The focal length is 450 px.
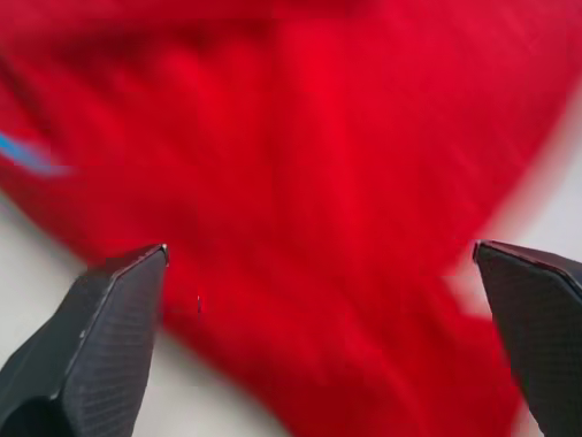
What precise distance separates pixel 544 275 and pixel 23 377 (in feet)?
0.266

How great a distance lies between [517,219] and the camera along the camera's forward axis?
0.189 m

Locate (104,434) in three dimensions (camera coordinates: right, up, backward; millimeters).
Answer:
(-27, -31, -63)

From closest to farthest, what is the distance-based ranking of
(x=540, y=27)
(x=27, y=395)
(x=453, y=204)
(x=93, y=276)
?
(x=27, y=395)
(x=93, y=276)
(x=453, y=204)
(x=540, y=27)

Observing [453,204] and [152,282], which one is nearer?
[152,282]

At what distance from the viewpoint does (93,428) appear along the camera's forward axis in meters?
0.060

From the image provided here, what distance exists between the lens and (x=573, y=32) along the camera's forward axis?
0.880 feet

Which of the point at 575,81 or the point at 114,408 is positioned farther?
the point at 575,81

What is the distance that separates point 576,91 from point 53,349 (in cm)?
27.2

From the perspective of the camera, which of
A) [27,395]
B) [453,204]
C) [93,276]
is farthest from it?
[453,204]

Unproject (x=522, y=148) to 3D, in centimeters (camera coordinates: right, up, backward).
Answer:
(10.7, 3.2, -21.2)

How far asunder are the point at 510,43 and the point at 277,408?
231 mm

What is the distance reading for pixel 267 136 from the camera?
0.181m

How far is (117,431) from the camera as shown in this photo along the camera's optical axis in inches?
2.70

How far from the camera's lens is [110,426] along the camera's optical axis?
66mm

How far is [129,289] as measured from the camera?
0.076 meters

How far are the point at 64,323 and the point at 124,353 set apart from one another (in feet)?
0.041

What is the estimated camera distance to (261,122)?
0.184 metres

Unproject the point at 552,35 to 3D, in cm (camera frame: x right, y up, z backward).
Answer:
(15.0, 10.6, -26.3)

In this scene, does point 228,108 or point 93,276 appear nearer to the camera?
point 93,276

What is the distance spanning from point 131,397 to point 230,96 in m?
0.140

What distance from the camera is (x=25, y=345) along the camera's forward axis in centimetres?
6.2

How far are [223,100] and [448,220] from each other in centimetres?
10.2
